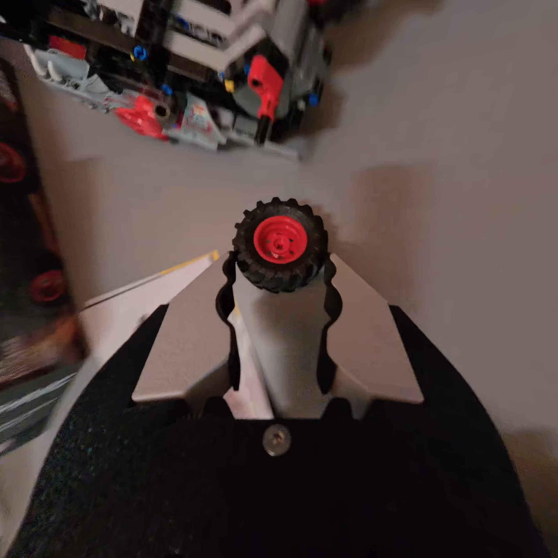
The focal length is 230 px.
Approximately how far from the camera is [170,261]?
0.613 ft

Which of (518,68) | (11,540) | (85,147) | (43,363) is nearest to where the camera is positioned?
(518,68)

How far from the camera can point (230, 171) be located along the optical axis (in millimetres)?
177

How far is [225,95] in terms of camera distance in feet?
0.431

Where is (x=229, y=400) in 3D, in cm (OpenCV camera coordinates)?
(-3.8, 9.2, 17.7)

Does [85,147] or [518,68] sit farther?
[85,147]

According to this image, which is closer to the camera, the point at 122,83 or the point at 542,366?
the point at 122,83

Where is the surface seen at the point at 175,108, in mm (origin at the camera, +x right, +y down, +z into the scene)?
(-53, -87, 119)

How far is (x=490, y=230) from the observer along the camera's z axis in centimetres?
15.2

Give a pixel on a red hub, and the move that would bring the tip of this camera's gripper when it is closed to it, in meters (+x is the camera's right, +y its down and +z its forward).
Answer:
(280,243), offset (0.001, -0.007, -0.013)

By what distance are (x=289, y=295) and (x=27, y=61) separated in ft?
0.972

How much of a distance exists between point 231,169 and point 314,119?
6.9 centimetres

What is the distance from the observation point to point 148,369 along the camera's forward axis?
2.70 inches

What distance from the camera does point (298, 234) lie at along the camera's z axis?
13.8 cm

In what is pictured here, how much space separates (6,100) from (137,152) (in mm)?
114

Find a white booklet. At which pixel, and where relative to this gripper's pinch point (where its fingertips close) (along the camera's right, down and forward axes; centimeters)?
[136, 305], offset (-11.8, 3.6, 4.1)

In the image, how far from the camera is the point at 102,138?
0.191 metres

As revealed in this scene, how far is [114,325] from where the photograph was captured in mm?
197

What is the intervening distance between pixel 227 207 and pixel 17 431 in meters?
0.240
